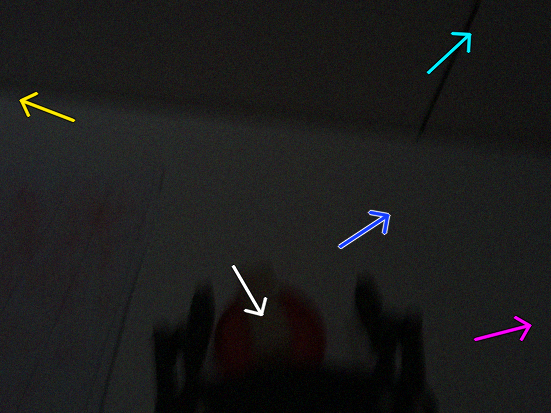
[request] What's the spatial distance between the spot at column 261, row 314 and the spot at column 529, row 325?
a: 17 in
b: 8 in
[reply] b: 8 in
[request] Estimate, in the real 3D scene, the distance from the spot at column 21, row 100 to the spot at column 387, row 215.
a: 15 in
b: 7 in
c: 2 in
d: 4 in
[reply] a: 15 in
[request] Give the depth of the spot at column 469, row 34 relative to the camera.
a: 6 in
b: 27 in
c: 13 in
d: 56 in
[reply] c: 13 in
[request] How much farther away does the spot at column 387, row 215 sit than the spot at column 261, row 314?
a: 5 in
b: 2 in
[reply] a: 5 in
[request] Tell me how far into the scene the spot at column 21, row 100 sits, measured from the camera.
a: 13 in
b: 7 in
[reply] a: 13 in
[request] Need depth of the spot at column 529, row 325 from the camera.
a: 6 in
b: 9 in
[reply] b: 9 in
